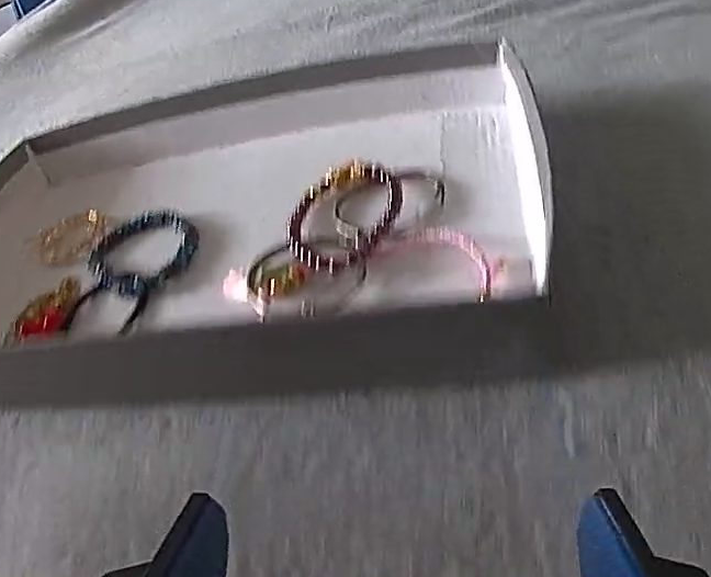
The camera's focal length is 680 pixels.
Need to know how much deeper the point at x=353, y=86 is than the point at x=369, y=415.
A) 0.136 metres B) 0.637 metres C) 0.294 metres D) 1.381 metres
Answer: A)
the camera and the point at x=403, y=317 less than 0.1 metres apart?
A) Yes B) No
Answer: B)
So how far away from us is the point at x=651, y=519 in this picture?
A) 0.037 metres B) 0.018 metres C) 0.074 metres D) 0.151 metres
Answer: D)
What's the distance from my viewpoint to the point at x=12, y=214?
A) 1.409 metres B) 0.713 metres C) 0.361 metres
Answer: C)
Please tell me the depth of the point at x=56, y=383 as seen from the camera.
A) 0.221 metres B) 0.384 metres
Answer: A)
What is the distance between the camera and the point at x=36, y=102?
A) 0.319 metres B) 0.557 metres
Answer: B)
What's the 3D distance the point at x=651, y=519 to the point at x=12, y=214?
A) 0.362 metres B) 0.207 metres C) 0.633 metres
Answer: A)
